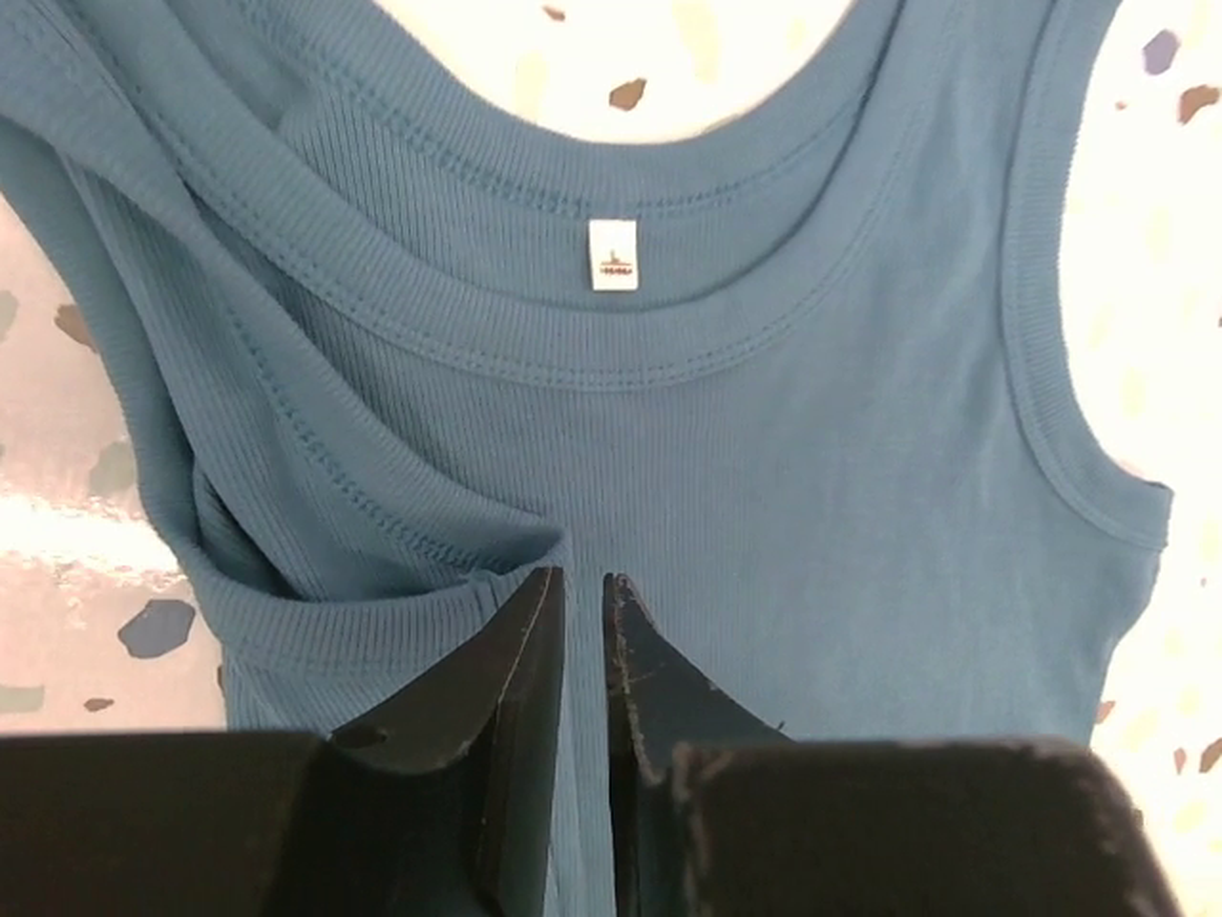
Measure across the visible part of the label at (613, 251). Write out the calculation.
True size: about 1.7 cm
Endpoints: (611, 221), (616, 291)
Apparent size = sqrt((616 - 611)^2 + (291 - 221)^2) = 70 px
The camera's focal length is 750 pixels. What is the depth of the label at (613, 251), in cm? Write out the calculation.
Distance = focal length * true size / apparent size = 750 * 1.7 / 70 = 18.2 cm
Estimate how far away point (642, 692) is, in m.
0.086
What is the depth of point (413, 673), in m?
0.169
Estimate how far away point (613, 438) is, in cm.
18.8
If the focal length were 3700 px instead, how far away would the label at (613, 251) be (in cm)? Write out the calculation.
Distance = focal length * true size / apparent size = 3700 * 1.7 / 70 = 89.9 cm
